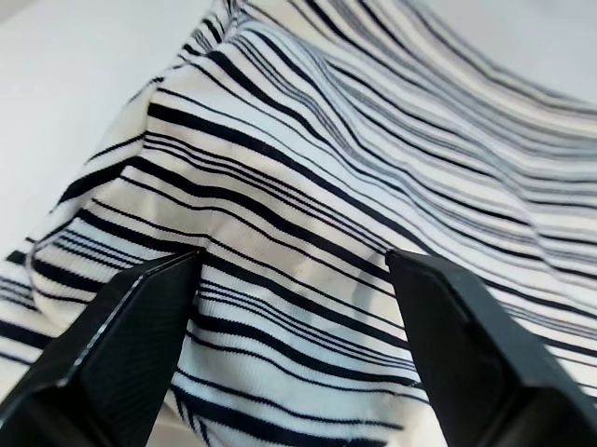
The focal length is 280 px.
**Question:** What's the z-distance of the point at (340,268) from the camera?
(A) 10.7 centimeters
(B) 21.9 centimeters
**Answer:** A

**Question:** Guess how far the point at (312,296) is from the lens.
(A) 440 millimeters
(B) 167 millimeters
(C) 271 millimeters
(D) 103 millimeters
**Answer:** D

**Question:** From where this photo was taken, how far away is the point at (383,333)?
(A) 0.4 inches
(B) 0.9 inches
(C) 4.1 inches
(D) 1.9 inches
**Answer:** C

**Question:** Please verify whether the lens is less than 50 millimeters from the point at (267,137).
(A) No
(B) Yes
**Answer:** A

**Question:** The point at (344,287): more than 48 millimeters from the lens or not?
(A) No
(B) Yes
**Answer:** B

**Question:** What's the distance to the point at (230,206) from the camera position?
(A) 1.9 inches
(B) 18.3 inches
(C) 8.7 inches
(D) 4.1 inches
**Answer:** D

